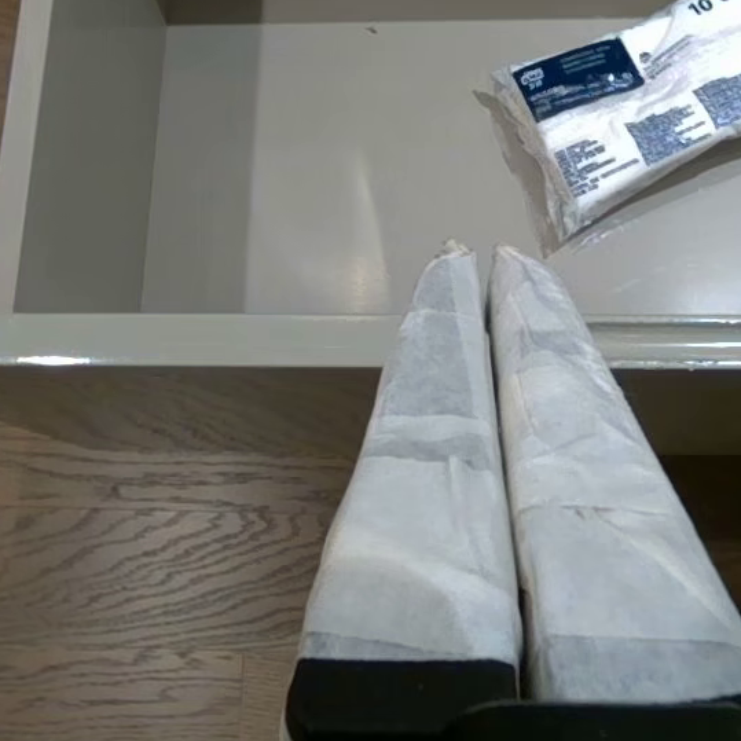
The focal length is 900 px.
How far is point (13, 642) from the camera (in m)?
0.860
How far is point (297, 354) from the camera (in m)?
0.304
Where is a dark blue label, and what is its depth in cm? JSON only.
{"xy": [582, 76], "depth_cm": 52.5}
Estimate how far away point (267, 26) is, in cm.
58.2
